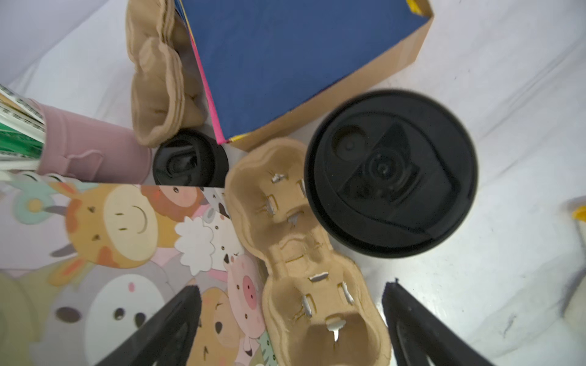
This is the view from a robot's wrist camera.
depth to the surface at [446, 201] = 0.095 meters
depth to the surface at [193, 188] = 0.195 meters
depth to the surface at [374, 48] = 0.177 meters
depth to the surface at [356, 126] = 0.112 meters
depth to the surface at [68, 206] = 0.114 meters
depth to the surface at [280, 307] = 0.212 meters
